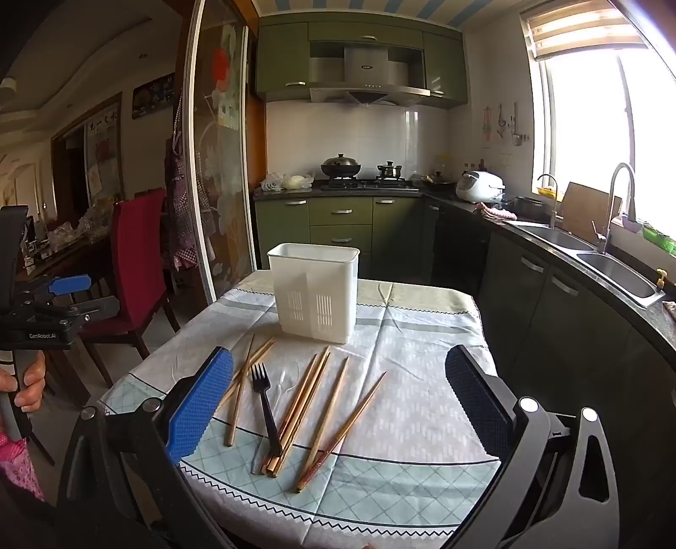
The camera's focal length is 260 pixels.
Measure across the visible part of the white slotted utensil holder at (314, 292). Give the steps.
Actual span ≈ 16.7 cm
Opposite edges: (309, 337), (313, 244)
Apparent span = √((313 − 309)² + (337 − 244)²) = 93 px
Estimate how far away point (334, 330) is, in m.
0.440
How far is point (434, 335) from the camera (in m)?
0.458
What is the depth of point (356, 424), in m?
0.298
